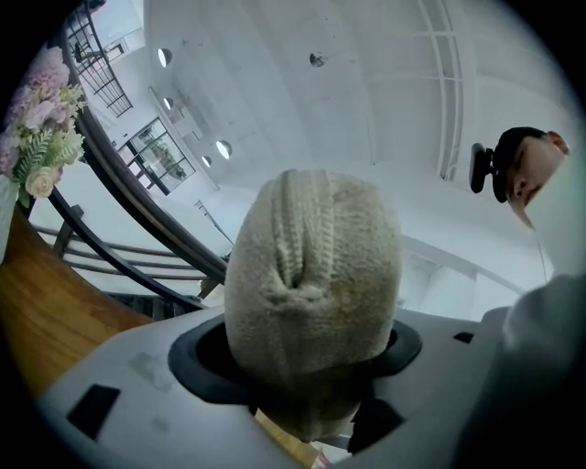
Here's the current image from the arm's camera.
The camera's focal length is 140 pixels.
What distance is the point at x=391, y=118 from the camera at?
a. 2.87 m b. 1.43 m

b.

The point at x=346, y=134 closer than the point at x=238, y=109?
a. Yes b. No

a.

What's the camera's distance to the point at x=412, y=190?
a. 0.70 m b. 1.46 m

b.

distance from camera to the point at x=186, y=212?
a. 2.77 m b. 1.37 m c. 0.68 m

b.

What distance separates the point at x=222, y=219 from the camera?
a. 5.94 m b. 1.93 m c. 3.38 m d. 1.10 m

c.

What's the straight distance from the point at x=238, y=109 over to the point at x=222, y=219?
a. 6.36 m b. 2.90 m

b.

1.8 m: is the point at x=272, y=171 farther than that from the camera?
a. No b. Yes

b.

